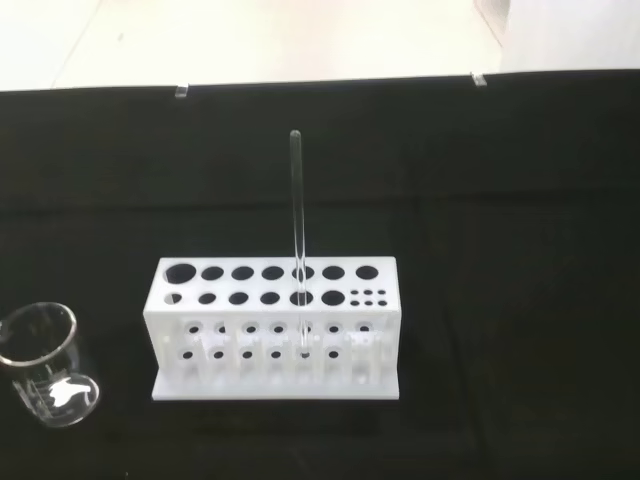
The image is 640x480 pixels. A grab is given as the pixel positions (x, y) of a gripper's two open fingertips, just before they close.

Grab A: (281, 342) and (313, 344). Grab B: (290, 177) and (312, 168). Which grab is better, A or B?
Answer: B

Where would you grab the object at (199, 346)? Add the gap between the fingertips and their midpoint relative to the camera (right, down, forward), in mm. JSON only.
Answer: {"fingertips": [[272, 158], [305, 184]], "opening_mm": 46, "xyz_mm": [-27, -55, 481]}

